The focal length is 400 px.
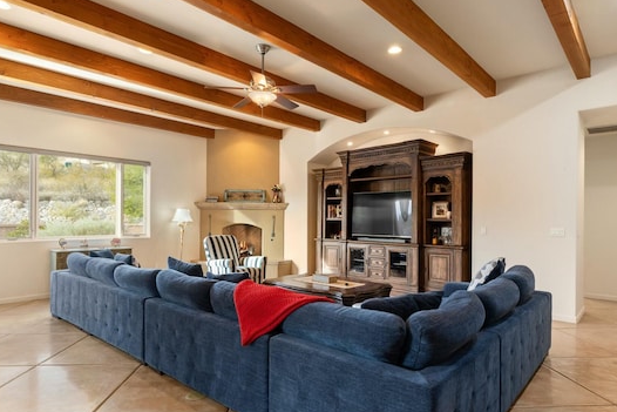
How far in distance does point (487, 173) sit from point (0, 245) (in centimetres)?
676

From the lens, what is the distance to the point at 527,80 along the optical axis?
16.8 ft

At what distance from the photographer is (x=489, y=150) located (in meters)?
5.46

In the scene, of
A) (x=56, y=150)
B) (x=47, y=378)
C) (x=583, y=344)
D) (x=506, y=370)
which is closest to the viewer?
(x=506, y=370)

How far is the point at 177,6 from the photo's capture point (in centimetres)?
346

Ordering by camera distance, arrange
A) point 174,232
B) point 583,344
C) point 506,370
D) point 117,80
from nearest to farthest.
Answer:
point 506,370
point 583,344
point 117,80
point 174,232

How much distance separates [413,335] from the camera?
5.75ft

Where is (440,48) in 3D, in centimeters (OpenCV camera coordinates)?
(128, -152, 394)

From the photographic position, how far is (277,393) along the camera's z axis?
2119 millimetres

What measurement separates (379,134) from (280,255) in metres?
3.04

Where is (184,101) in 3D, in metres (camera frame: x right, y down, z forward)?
(-1.89, -1.59, 6.18)

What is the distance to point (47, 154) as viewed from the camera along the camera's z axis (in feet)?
19.9

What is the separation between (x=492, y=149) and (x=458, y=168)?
1.82 feet

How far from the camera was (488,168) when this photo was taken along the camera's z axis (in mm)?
5467

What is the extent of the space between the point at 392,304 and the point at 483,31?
3.12 m

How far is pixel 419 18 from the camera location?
11.6ft

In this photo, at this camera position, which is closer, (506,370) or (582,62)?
(506,370)

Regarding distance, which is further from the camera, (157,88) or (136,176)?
(136,176)

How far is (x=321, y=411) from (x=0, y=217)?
5.80 metres

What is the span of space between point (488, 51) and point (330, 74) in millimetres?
1802

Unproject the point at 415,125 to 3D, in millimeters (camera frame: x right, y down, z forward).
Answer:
(1641, -1234, 6188)

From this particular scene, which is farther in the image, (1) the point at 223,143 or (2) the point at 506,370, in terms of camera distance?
(1) the point at 223,143

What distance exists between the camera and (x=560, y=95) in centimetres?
485
